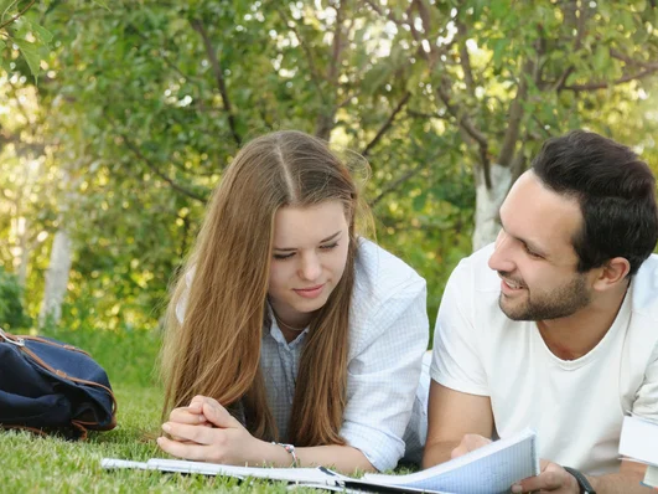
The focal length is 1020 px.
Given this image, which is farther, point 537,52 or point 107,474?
point 537,52

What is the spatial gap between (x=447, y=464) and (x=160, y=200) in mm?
6249

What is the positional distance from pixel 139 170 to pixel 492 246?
5.07 meters

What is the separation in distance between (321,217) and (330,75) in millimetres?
4133

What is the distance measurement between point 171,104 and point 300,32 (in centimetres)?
104

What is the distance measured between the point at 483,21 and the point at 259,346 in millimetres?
3827

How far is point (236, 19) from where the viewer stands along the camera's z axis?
6554 millimetres

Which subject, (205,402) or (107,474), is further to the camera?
(205,402)

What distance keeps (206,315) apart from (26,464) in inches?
37.0

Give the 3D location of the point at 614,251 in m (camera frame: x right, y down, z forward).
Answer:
(0.85, 0.01, 3.02)

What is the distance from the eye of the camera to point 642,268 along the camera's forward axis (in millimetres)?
3201

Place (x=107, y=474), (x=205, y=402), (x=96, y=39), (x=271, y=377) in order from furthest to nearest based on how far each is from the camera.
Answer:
1. (x=96, y=39)
2. (x=271, y=377)
3. (x=205, y=402)
4. (x=107, y=474)

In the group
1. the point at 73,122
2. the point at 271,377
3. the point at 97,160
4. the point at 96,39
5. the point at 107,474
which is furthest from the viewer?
the point at 73,122

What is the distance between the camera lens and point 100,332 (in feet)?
24.4

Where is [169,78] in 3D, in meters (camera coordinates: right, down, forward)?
(-1.08, -1.14, 6.89)

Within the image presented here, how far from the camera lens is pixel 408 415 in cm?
325

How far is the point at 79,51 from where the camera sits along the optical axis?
7356mm

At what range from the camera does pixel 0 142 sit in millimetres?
15124

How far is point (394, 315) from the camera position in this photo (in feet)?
10.7

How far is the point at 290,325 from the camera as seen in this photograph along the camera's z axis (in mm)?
3433

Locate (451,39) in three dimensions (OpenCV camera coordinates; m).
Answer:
(0.77, -1.30, 6.39)

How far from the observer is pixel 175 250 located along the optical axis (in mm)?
9013

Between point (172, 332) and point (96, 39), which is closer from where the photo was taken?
point (172, 332)
